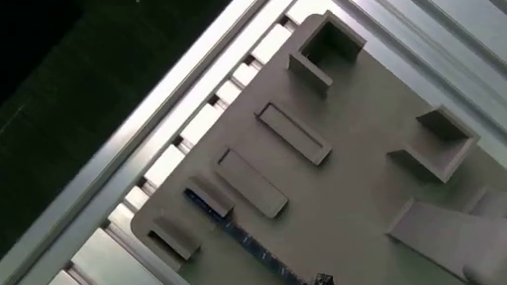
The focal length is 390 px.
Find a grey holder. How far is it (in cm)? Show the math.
Position in the image: (499, 255)
Opposite edges: (463, 280), (505, 217)
Size in pixels = sqrt((505 - 463)^2 + (280 - 217)^2) = 76 px
Actual size ≈ 2.9 cm
Depth = focal length * actual size / size in pixels = 390 * 2.9 / 76 = 14.9 cm
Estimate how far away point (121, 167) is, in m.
0.286
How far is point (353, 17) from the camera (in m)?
0.296
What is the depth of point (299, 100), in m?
0.281
